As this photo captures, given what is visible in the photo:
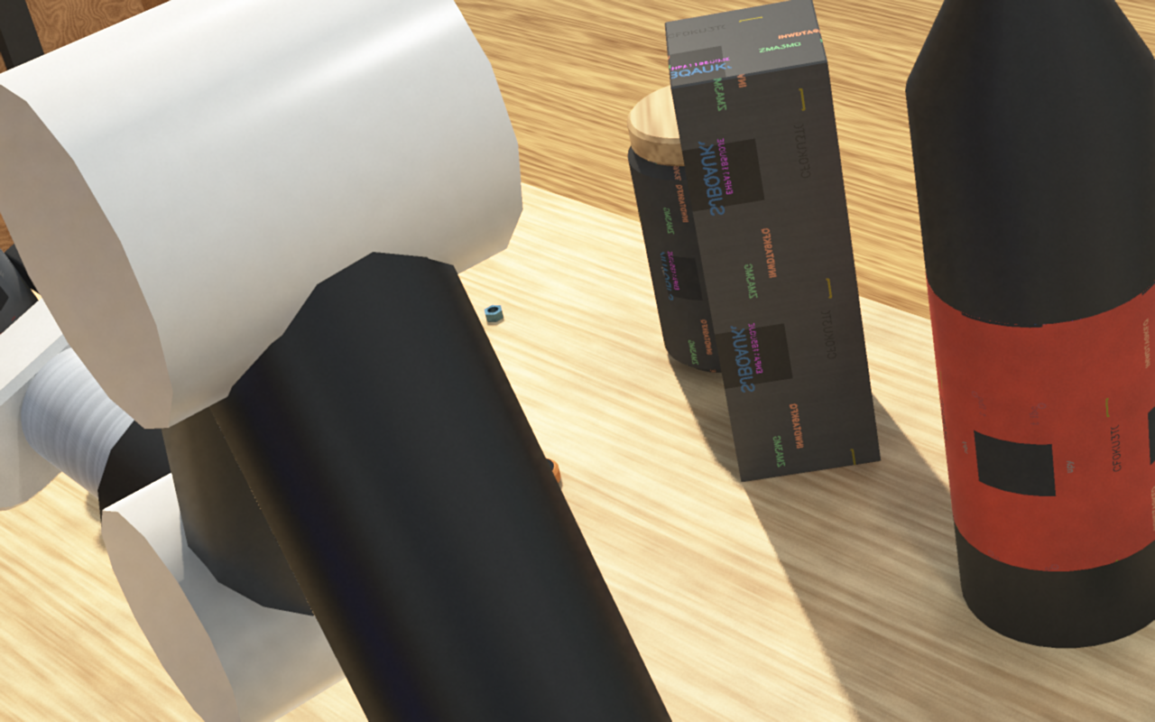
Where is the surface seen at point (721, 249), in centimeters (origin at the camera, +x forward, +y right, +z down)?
(89.6, 6.2, -4.8)

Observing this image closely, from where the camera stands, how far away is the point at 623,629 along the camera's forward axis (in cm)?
52.3

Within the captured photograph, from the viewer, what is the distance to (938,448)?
0.96 meters

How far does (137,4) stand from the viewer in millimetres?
2860

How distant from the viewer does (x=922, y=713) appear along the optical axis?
81.6 cm

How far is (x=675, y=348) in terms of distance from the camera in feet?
3.43

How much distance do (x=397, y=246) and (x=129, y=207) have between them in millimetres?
67

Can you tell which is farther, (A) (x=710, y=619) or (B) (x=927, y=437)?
(B) (x=927, y=437)

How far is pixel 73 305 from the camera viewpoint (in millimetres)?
503

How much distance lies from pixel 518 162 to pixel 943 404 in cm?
35.8

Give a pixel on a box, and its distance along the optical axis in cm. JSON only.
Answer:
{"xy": [774, 236], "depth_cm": 89.3}

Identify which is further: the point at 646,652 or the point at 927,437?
the point at 927,437

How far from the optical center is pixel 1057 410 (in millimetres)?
769

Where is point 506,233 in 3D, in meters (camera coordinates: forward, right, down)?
(0.515, -0.018, -0.032)

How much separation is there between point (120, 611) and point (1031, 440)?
1.435 ft

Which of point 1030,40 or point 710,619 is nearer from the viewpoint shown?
point 1030,40

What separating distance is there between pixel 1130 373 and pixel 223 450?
361 mm

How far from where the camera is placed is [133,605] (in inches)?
28.89
